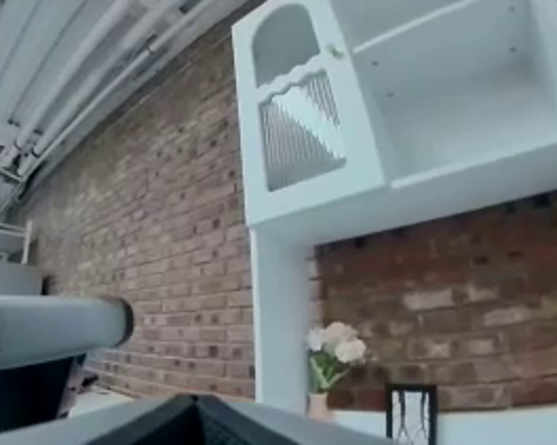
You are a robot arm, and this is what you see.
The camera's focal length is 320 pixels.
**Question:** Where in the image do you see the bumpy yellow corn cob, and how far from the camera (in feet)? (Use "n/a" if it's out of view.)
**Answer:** n/a

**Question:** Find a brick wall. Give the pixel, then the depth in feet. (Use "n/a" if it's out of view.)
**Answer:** 155,222, 4.8 feet

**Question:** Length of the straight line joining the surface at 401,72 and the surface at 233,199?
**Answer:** 2.4 feet.

